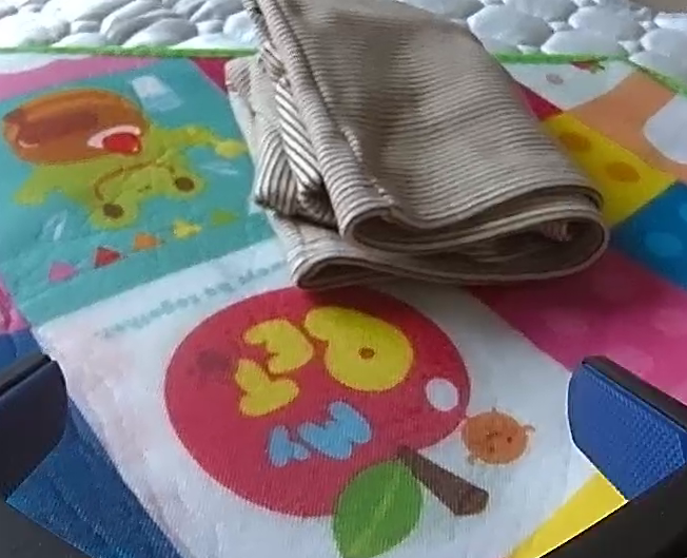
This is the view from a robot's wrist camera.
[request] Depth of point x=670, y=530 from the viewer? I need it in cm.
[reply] 7.5 centimeters
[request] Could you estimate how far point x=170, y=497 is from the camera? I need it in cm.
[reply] 28.3 centimeters
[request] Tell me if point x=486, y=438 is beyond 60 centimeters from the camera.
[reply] nope
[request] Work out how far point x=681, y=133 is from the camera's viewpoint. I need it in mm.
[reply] 524 millimeters
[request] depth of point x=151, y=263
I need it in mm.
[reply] 377 millimeters
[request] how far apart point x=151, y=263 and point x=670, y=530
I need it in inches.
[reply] 13.0 inches
